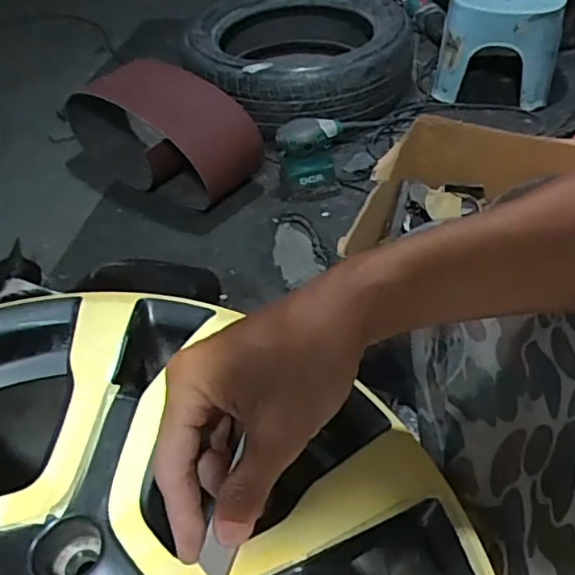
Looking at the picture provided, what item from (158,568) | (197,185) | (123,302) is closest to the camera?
(158,568)

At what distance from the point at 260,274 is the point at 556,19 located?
0.826 m

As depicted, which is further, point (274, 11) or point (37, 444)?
point (274, 11)

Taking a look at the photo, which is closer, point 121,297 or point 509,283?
point 509,283

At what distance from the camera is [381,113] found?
124.0 centimetres

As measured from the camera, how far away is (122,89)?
97.8cm

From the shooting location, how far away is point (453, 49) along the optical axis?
1255 mm

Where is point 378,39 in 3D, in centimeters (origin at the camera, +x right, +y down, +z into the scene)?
(19.9, -54.3, 124.4)

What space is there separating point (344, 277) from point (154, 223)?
0.859m

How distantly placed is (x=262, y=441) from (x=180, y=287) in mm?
662

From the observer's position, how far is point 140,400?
0.354 metres

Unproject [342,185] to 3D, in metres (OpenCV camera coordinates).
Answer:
(0.109, -0.202, 1.134)

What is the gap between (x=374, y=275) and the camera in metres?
0.266

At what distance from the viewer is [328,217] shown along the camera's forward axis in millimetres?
1068

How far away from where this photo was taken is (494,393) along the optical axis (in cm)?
35.8

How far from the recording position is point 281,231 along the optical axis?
1057 mm

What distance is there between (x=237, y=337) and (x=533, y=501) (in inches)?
8.44

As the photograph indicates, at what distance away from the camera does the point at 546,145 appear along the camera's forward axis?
882 millimetres

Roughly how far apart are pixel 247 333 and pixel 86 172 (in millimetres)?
1035

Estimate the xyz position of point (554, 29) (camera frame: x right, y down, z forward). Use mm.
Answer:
(555, -537, 1183)

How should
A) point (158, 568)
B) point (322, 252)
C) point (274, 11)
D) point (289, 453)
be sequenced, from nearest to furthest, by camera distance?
point (289, 453)
point (158, 568)
point (322, 252)
point (274, 11)

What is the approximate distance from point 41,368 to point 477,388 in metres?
0.314

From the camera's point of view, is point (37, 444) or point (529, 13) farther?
point (529, 13)
